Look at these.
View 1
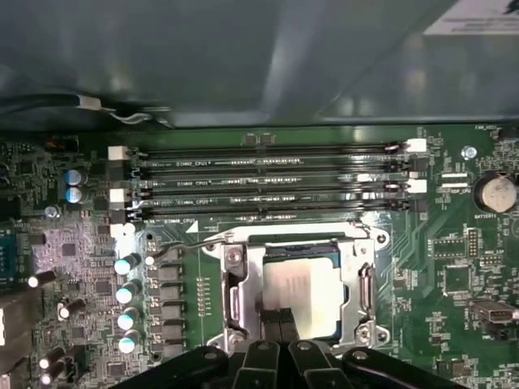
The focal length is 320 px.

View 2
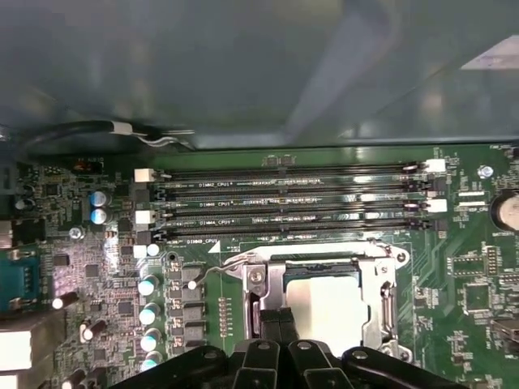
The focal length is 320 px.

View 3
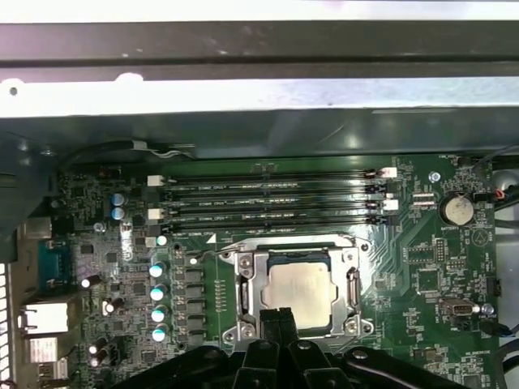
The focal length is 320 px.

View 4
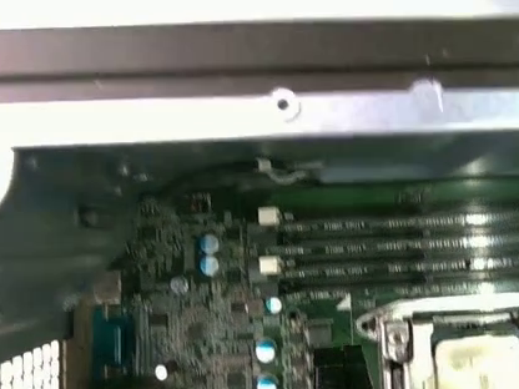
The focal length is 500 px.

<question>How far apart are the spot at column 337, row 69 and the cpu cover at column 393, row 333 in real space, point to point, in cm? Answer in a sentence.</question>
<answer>My estimate is 16.4 cm.</answer>
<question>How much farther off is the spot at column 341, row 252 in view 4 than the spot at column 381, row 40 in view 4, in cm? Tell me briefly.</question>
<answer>Around 14.4 cm, I think.</answer>
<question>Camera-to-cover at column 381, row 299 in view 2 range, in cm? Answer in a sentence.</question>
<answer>It's about 17.3 cm away.</answer>
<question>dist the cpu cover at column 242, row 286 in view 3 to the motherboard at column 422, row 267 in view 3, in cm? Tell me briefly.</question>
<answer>About 12.5 cm.</answer>
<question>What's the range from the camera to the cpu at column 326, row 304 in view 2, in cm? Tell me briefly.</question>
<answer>Close to 16.9 cm.</answer>
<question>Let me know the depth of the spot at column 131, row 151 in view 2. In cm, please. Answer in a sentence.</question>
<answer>Its depth is about 16.9 cm.</answer>
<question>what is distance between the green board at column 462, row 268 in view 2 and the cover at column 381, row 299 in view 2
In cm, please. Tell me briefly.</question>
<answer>Around 5.3 cm.</answer>
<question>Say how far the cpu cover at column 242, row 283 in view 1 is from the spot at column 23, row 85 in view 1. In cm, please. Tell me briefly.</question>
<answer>Estimated: 12.1 cm.</answer>
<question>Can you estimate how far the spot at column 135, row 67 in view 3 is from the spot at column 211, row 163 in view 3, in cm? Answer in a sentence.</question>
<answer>It's about 14.8 cm.</answer>
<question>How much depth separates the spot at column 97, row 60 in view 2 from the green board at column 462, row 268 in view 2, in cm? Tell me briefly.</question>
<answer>Roughly 10.8 cm.</answer>
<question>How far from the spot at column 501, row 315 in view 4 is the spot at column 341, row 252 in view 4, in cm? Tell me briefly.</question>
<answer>About 7.6 cm.</answer>
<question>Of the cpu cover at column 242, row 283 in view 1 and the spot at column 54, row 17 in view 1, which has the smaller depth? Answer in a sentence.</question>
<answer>It looks like the spot at column 54, row 17 in view 1 is nearer.</answer>
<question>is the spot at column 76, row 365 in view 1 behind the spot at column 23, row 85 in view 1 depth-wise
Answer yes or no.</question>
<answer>yes</answer>
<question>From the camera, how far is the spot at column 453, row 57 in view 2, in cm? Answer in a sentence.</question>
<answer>It's about 7.3 cm away.</answer>
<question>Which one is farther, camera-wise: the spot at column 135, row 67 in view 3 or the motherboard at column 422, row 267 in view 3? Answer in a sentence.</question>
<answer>That's the motherboard at column 422, row 267 in view 3.</answer>
